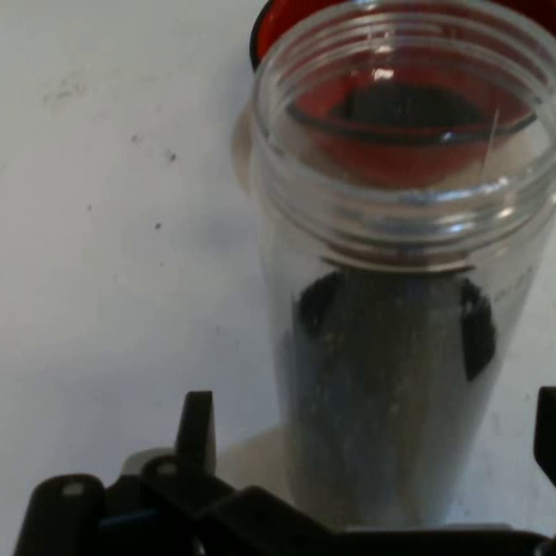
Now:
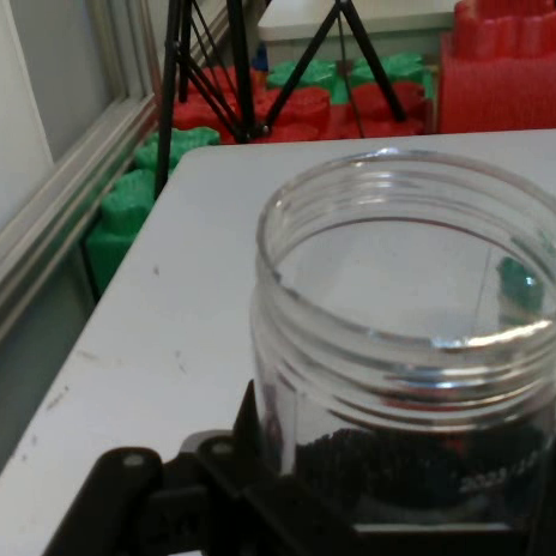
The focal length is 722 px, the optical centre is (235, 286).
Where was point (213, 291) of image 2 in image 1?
out of view
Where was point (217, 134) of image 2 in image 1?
out of view
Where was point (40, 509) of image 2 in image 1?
out of view
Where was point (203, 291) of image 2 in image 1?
out of view
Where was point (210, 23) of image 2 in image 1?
out of view
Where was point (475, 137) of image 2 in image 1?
out of view
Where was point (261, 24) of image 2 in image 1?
out of view
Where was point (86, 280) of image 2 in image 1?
out of view
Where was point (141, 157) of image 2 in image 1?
out of view
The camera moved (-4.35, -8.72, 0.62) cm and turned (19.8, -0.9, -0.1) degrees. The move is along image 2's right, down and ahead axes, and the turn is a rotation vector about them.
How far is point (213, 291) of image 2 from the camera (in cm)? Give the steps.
In image 1: out of view, so can't triangulate
Estimated depth ~ 64.5 cm
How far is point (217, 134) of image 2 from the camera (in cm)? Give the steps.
In image 1: out of view, so can't triangulate
Estimated depth ~ 111.8 cm
